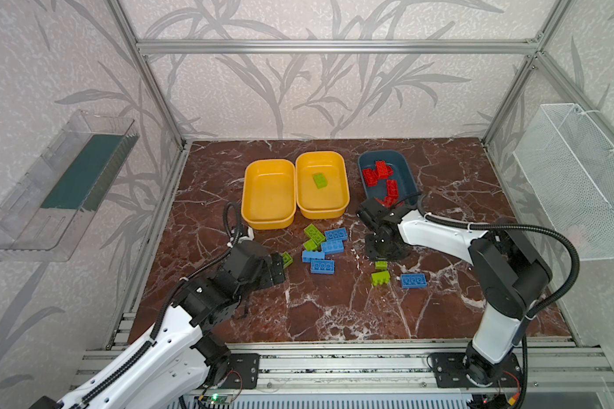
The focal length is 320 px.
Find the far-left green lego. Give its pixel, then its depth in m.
(320, 181), 1.100 m
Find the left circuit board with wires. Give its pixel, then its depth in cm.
(200, 404), 72.5 cm
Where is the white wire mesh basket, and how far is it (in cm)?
(605, 217), 62.2 cm
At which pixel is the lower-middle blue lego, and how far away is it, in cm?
(317, 267), 90.2 cm
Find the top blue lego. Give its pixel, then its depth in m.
(333, 235), 0.962 m
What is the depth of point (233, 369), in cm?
74.7
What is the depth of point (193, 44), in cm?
95.7
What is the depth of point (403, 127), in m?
1.237
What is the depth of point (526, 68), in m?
1.006
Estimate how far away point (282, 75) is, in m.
1.066
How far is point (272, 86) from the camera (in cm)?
109.0
